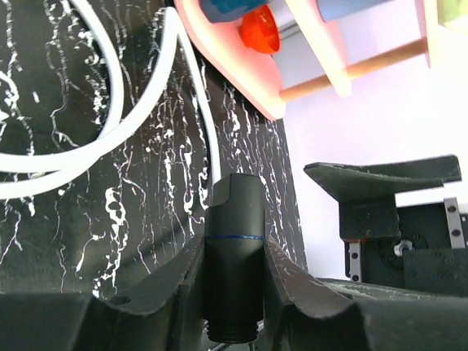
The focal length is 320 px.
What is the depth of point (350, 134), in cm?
82.6
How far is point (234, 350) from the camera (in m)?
0.50
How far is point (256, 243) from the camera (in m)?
0.12
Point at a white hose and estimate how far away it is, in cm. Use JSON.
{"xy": [72, 163], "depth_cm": 26.5}
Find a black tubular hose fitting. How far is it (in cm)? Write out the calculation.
Location: (234, 219)
Edge pixels: (231, 343), (236, 174)
Size in pixels = sqrt((236 - 231)^2 + (343 - 174)^2) = 169 px
True size ≈ 6.3 cm
Depth = focal length * true size / size in pixels = 320 * 6.3 / 169 = 11.9 cm
